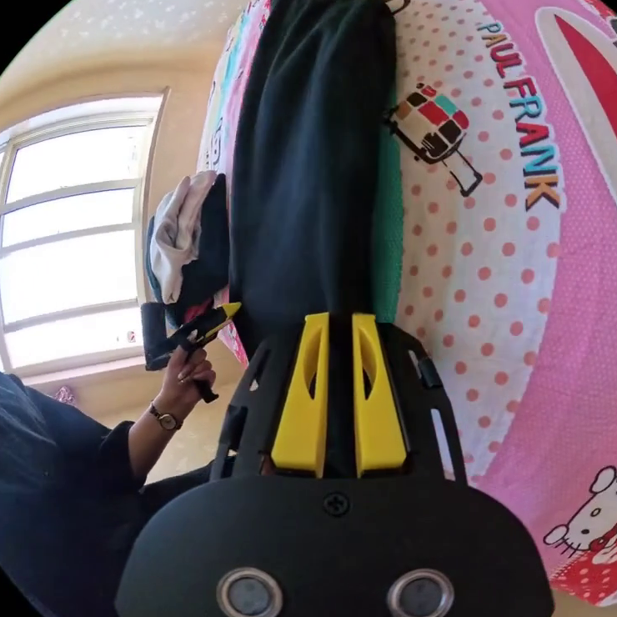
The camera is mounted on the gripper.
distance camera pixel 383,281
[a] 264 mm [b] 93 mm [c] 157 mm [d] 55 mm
c
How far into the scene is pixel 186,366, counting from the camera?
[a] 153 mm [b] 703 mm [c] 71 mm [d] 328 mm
d
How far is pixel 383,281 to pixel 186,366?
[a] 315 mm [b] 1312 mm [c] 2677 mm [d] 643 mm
a
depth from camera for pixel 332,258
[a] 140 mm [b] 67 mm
a
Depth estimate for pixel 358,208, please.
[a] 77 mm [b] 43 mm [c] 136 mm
c
